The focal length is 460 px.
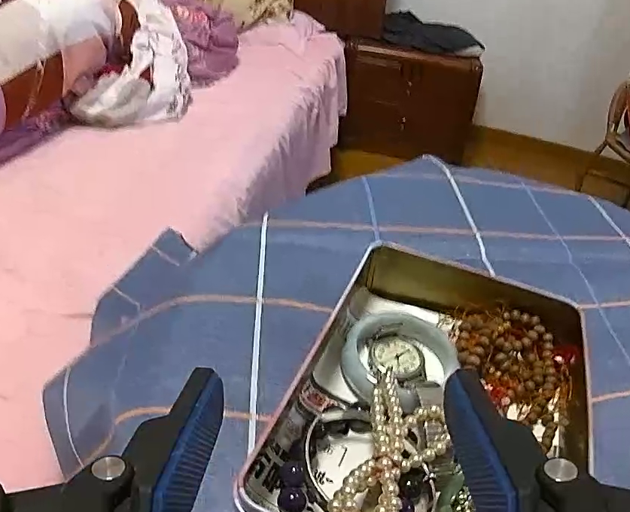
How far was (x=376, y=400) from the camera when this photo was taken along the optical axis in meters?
0.230

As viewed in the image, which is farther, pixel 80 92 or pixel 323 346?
pixel 80 92

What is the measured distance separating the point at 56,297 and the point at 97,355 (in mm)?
231

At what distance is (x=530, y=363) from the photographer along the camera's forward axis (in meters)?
0.268

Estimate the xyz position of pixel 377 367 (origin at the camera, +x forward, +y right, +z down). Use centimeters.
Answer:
(26.8, 3.7, 6.6)

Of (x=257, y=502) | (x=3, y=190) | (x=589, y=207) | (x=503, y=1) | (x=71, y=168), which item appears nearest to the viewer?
(x=257, y=502)

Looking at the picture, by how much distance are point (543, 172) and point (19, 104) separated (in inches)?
80.67

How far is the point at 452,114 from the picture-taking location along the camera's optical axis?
171.6cm

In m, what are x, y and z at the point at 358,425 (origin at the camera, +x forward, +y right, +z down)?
(0.236, 0.023, 0.091)

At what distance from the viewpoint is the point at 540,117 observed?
202.7 cm

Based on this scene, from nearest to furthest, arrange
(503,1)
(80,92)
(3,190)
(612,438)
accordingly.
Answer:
(612,438) < (3,190) < (80,92) < (503,1)

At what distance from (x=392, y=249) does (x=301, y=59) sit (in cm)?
126.3

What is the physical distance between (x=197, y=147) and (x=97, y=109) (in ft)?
0.851

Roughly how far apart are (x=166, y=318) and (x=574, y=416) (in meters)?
0.257

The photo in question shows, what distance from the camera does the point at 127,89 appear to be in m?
0.882

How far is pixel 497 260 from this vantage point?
36.9cm

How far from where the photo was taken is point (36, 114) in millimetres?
789

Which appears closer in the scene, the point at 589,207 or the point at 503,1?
the point at 589,207

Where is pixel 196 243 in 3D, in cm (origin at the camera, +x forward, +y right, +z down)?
(62.1, -16.3, -1.7)

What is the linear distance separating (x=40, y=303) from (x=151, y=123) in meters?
0.547

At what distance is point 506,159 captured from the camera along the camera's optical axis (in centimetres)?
199.8

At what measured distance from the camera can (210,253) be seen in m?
0.346

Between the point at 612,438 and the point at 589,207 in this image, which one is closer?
the point at 612,438
